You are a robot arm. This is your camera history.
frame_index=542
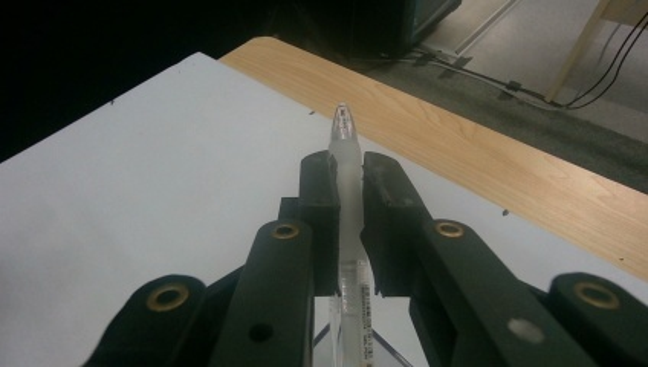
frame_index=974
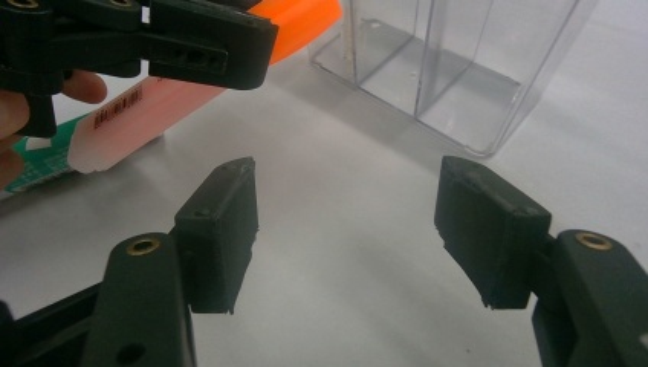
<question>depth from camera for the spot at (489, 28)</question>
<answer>Around 0.213 m</answer>
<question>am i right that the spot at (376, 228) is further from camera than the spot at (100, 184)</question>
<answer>No</answer>
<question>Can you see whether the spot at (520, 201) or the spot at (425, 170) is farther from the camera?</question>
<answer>The spot at (425, 170)</answer>
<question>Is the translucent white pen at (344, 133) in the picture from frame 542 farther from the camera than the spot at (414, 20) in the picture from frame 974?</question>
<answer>No</answer>
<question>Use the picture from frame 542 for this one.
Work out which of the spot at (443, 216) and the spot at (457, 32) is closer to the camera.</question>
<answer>The spot at (443, 216)</answer>
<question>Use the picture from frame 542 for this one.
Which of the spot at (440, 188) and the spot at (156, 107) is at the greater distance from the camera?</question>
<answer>The spot at (156, 107)</answer>
